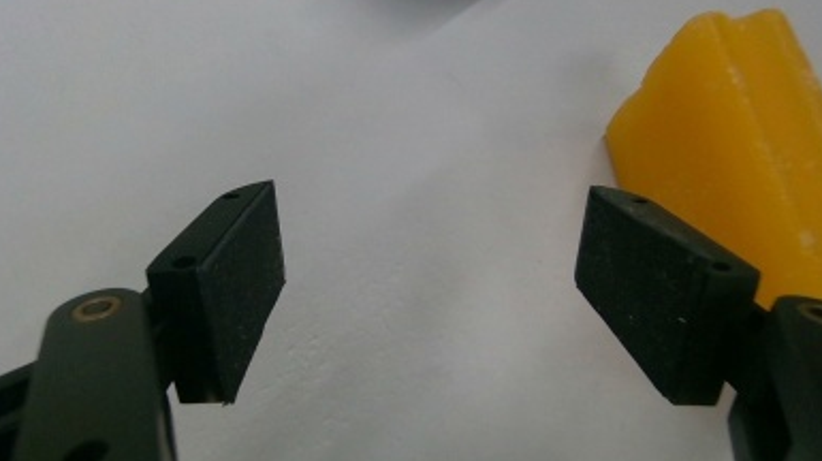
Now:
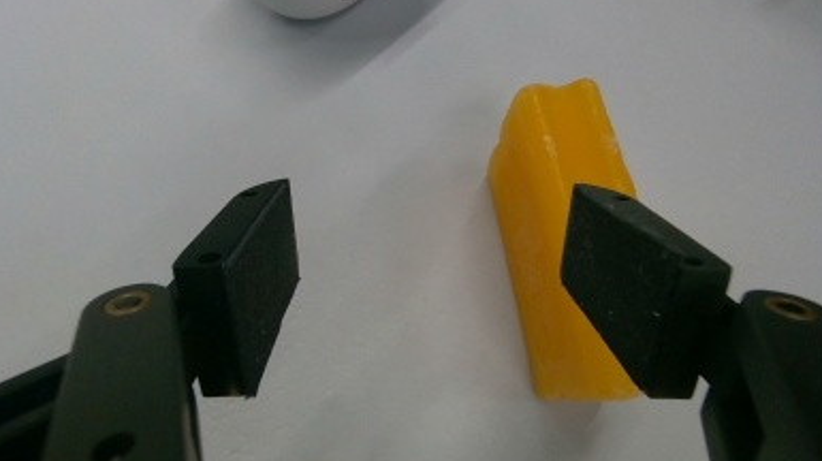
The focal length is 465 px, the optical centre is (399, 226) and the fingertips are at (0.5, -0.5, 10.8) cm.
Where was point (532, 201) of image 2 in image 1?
[698, 146]
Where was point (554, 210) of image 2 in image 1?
[738, 151]
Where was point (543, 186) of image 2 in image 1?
[720, 125]
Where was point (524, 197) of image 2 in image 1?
[681, 144]
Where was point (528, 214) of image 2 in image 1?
[687, 163]
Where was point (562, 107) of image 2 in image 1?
[743, 39]
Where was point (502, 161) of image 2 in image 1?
[643, 109]
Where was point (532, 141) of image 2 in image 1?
[709, 75]
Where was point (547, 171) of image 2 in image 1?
[731, 106]
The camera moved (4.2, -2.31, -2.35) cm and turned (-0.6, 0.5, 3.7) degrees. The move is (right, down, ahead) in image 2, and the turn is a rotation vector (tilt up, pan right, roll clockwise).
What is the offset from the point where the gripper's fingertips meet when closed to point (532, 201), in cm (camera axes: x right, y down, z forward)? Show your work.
Same point in image 1: (698, 146)
Lens distortion: small
With the camera's turn undone = (698, 146) rotated by (0.6, -0.5, -3.7) degrees = (687, 122)
Shift in x = 687 - 532 = 155 px
Pixels from centre = 687 - 399 = 288 px
Depth = (focal length * move right - pixels from centre * move ahead) / shift = (465 * 4.2 - 288 * (-2.35)) / 155 = (1953 - (-676.8)) / 155 = 2629.8 / 155 = 17.0 cm
Right of the camera = (x - centre x) * depth / focal length = (532 - 399) * 17.0 / 465 = 4.9 cm
Down from the camera = (y - centre y) * depth / focal length = (201 - 226) * 17.0 / 465 = -0.9 cm
Offset = (right, down, depth) - fingertips = (4.9, -0.9, 17.0) - (0.5, -0.5, 10.8) = (4.4, -0.4, 6.2) cm
Between the fingers? no
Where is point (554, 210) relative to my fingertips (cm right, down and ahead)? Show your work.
Same point in image 1: (738, 151)
Lens distortion: small
With the camera's turn undone = (738, 151) rotated by (0.6, -0.5, -3.7) degrees = (727, 125)
Shift in x = 727 - 554 = 173 px
Pixels from centre = 727 - 399 = 328 px
Depth = (focal length * move right - pixels from centre * move ahead) / shift = (465 * 4.2 - 328 * (-2.35)) / 173 = (1953 - (-770.8)) / 173 = 2723.8 / 173 = 15.7 cm
Right of the camera = (x - centre x) * depth / focal length = (554 - 399) * 15.7 / 465 = 5.2 cm
Down from the camera = (y - centre y) * depth / focal length = (210 - 226) * 15.7 / 465 = -0.5 cm
Offset = (right, down, depth) - fingertips = (5.2, -0.5, 15.7) - (0.5, -0.5, 10.8) = (4.7, 0.0, 4.9) cm
Between the fingers? no
